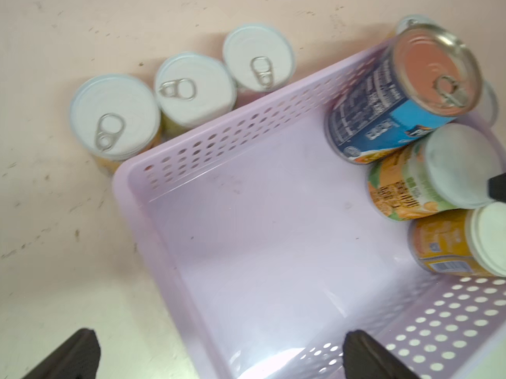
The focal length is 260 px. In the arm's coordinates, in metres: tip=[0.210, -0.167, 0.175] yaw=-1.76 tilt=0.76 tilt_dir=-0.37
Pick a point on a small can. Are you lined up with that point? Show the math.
Small can: at (420, 87)
Spot straight below the gripper: (191, 303)
Error right in the picture ≈ 0.179 m
Error up in the picture ≈ 0.165 m
Picture right, in the arm's axes = (cos(yaw), sin(yaw)) = (cos(-1.76), sin(-1.76)) = (-0.188, -0.982)
Picture up, in the arm's axes = (-sin(yaw), cos(yaw)) = (0.982, -0.188)
Move = error right · picture right + error up · picture up = 0.179 · (-0.188, -0.982) + 0.165 · (0.982, -0.188) = (0.128, -0.207) m
Target = tip + move = (0.210, -0.167) + (0.128, -0.207) = (0.338, -0.374) m
Distance to move = √(0.128² + (-0.207)²) = 0.243 m
Lined up (within 0.02 m)? 0.243 ≥ 0.02, so no
